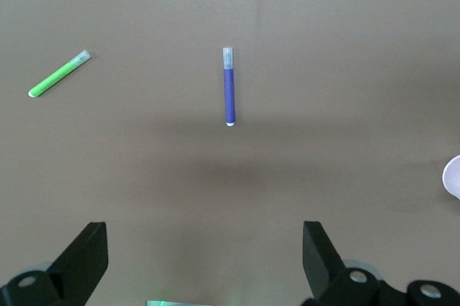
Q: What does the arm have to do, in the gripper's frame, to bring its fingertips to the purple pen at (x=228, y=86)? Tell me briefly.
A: 1.3 cm to the right, 5.7 cm up and 40.3 cm forward, relative to the hand.
